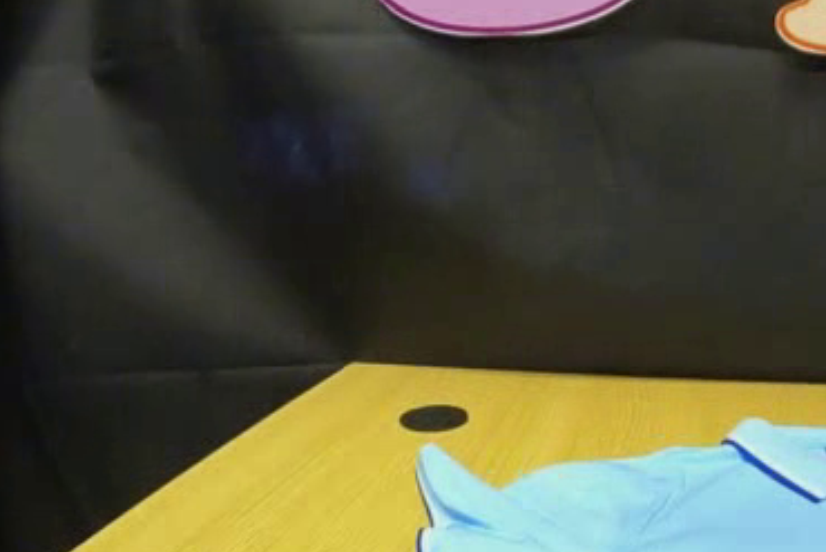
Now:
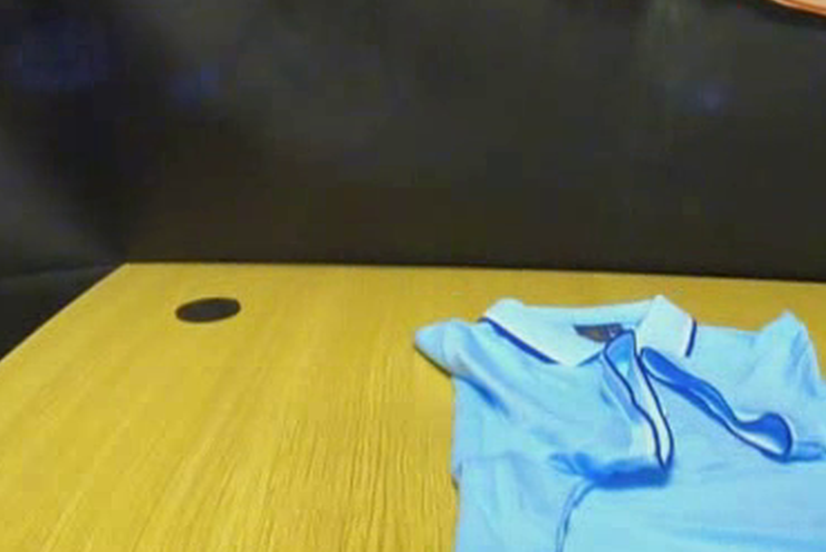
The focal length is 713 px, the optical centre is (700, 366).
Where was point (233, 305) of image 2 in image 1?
[460, 414]
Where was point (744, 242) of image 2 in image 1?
out of view
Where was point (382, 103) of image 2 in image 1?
[616, 203]
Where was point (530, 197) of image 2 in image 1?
[781, 302]
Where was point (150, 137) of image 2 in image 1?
[369, 235]
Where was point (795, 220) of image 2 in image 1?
out of view
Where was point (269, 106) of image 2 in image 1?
[494, 206]
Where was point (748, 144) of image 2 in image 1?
out of view
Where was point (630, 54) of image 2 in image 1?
out of view
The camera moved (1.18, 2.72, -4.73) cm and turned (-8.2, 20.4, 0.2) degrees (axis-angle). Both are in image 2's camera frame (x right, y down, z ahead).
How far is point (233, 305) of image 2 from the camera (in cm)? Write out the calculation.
Match in image 1: (460, 414)
Lens distortion: too large to triangulate
Depth by eye ≈ 48.5 cm
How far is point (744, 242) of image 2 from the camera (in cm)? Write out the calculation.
Match in image 1: out of view, so can't triangulate
Depth by eye ≈ 72.9 cm
